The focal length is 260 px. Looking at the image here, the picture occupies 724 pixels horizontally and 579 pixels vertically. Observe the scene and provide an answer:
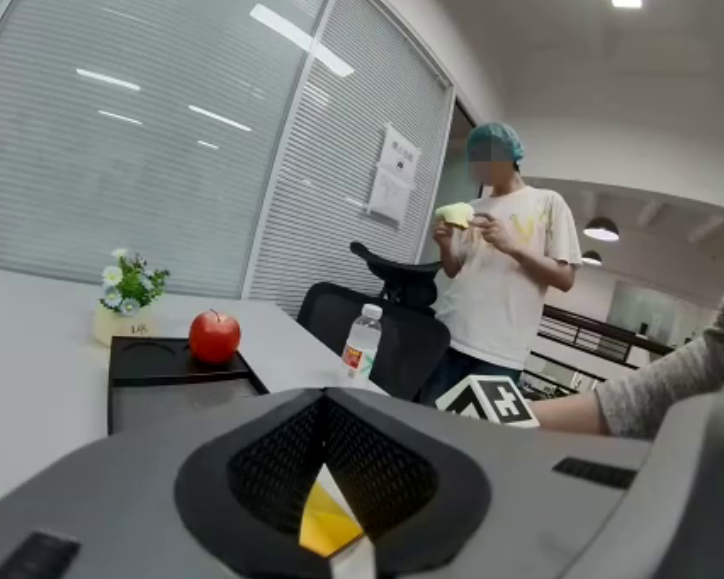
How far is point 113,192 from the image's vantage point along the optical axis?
0.521m

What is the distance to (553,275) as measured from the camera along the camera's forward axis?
2.402 feet

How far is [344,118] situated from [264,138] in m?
0.424

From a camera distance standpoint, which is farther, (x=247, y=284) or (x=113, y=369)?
(x=247, y=284)

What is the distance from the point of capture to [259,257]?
3.114ft

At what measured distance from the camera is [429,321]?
0.850m

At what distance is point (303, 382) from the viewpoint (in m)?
0.517

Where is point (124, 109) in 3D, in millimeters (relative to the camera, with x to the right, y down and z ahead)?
(-699, -530, 453)

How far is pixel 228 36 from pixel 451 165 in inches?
91.47

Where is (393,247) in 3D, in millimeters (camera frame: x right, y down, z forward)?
(191, -251, 1523)

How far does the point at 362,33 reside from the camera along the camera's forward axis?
0.926 meters

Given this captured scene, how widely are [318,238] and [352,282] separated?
0.341 m

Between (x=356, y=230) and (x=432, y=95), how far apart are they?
111.3cm

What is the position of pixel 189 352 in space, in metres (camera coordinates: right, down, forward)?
(-0.265, 0.106, 0.346)

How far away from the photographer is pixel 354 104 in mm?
1032

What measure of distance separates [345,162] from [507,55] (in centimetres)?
275.3

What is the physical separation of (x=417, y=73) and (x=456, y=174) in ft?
4.152

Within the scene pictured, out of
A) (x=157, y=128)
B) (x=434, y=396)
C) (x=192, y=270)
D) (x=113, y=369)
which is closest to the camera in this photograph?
(x=113, y=369)

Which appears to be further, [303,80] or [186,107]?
[303,80]

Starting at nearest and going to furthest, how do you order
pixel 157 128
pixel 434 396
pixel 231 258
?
pixel 157 128 < pixel 231 258 < pixel 434 396

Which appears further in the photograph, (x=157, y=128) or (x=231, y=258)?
(x=231, y=258)

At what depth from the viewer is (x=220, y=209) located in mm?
783

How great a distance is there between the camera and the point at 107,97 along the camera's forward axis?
0.401 m
